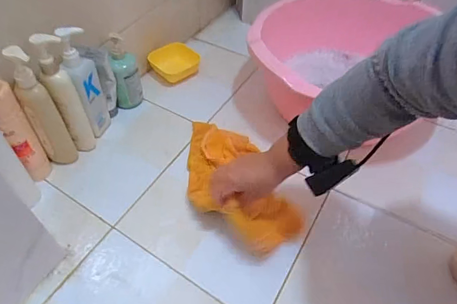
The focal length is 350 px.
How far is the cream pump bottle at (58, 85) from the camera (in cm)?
67.1
